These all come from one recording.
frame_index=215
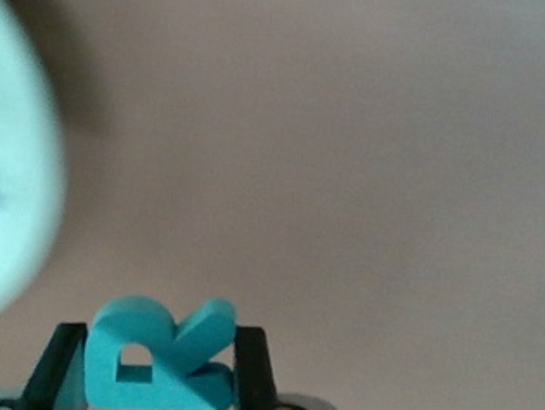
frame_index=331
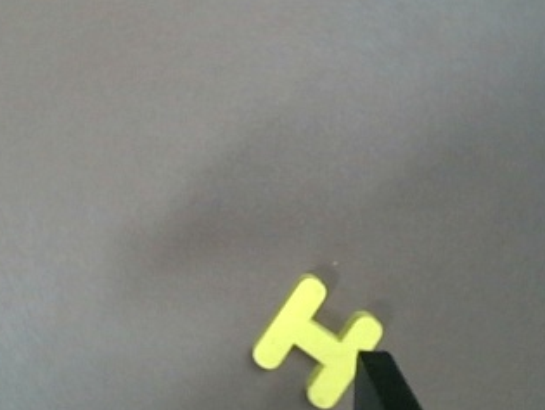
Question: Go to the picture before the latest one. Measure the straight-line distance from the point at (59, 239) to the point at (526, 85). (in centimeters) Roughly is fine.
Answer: 19

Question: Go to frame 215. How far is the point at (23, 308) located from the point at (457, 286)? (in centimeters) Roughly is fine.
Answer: 19

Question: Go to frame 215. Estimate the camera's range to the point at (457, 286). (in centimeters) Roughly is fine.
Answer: 29

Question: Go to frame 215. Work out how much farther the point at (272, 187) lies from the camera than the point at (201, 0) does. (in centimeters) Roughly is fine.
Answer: 4

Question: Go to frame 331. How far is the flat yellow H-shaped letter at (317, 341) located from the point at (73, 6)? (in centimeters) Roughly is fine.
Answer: 13

